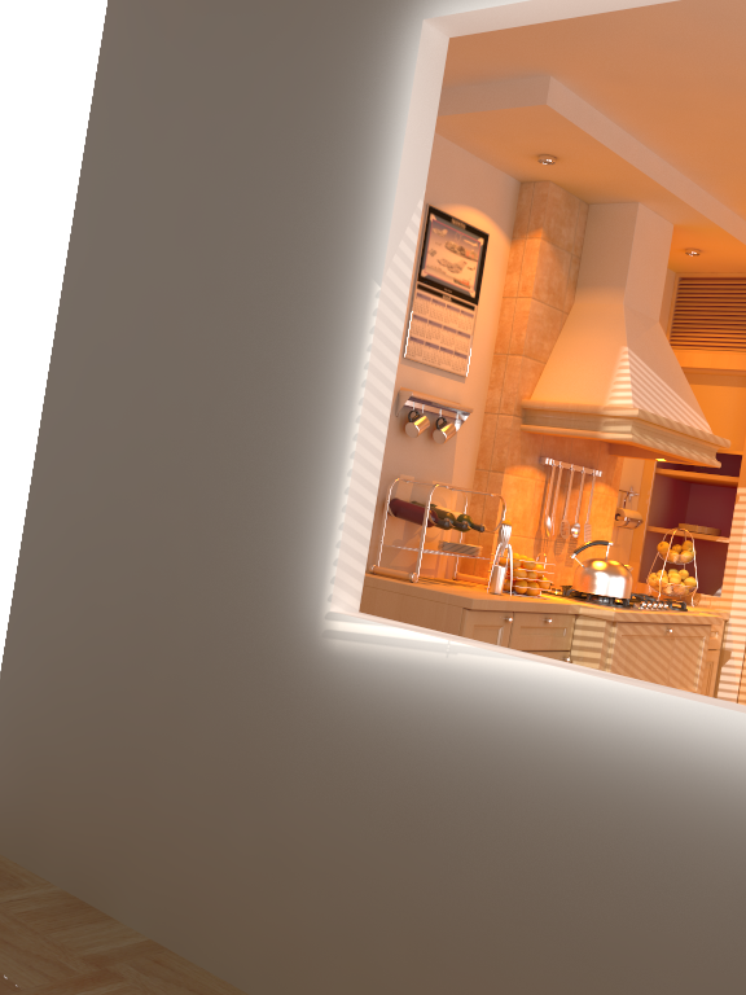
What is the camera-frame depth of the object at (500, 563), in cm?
434.8
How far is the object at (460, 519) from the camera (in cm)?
457.1
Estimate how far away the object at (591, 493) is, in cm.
532.3
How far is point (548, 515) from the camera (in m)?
5.023
